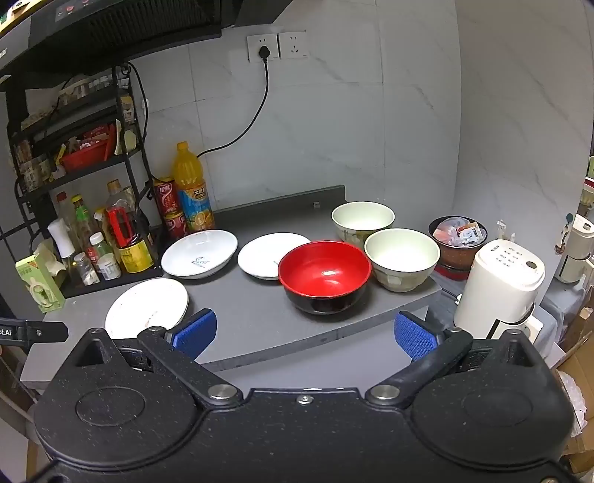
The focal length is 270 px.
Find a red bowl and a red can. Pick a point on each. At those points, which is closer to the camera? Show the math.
Red bowl: pixel (316, 269), depth ≈ 54.2 cm
Red can: pixel (166, 193), depth ≈ 67.8 cm
Comparison: 54.2 < 67.8
Closer: red bowl
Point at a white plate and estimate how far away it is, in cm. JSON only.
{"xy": [258, 259], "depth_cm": 63.5}
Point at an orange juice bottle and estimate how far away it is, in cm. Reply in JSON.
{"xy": [188, 173], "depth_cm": 65.1}
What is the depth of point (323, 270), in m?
0.542
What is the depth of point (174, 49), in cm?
54.7
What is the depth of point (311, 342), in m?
0.446
